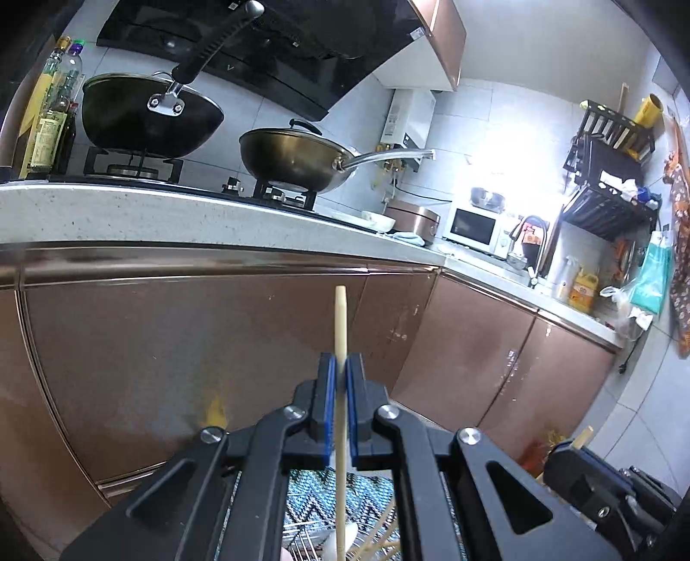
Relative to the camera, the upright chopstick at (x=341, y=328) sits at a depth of 12.6cm.
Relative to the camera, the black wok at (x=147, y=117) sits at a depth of 24.8cm.
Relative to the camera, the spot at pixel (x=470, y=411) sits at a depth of 96.8cm.
